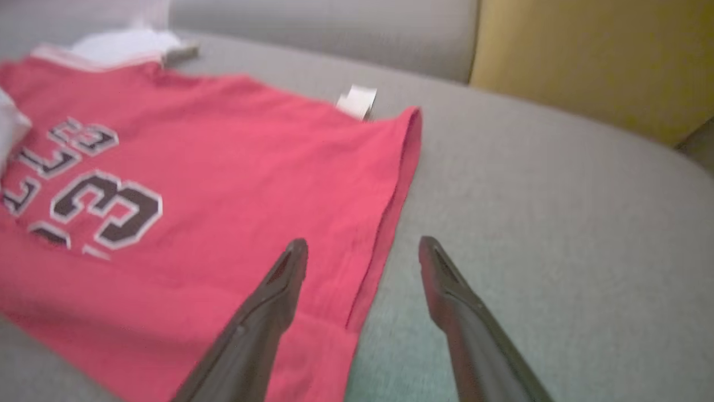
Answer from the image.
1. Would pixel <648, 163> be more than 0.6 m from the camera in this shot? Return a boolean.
false
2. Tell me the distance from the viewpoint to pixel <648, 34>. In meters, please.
roughly 0.29 m
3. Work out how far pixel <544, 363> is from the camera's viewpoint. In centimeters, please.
roughly 15 cm
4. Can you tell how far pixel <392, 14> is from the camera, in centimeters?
roughly 46 cm
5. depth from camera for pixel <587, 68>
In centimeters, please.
roughly 34 cm
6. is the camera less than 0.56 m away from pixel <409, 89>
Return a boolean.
true
